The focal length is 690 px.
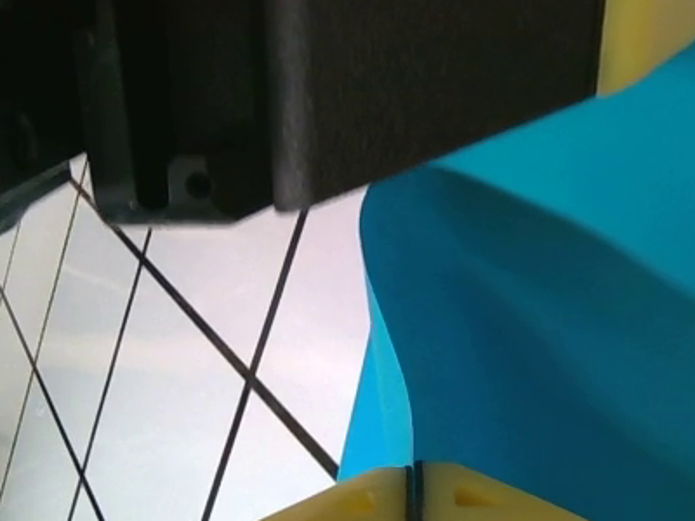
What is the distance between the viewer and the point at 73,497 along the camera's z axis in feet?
1.013

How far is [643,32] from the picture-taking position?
6.8cm

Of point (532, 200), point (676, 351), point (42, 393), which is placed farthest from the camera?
point (42, 393)

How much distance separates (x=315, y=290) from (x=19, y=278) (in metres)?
0.309

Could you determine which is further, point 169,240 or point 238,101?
point 169,240

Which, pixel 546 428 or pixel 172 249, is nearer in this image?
pixel 546 428

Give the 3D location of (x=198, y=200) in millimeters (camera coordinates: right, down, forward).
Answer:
(-15, -6, 72)

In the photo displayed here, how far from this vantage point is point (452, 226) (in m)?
0.134

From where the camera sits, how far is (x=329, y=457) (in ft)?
0.563

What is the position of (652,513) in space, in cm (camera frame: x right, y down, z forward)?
(4.5, 3.7, 9.8)

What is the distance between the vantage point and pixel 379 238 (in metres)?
0.134

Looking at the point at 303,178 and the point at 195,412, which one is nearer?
the point at 303,178

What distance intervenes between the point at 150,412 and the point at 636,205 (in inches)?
7.93

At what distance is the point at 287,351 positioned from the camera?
192 millimetres

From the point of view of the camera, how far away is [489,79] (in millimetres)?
66

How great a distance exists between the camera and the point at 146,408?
261mm

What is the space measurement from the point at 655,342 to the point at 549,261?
2.4cm

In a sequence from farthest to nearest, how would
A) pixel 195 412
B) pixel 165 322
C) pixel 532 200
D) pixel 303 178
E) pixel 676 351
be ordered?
pixel 165 322 > pixel 195 412 > pixel 532 200 > pixel 676 351 > pixel 303 178

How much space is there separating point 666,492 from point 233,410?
14.0 centimetres

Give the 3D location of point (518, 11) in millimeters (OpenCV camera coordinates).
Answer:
(16, -24, 64)

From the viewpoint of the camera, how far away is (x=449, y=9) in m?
0.063

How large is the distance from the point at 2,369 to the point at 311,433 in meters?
0.326
